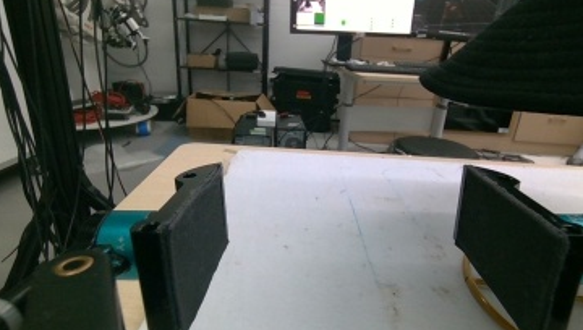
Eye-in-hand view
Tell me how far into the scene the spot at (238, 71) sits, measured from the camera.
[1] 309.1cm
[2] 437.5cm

1

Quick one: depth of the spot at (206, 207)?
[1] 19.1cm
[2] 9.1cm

2

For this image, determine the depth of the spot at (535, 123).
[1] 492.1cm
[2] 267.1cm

2

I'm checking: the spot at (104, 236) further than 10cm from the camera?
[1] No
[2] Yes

1

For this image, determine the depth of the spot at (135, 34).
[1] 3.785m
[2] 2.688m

2

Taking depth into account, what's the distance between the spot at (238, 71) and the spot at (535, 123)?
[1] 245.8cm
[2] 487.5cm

1

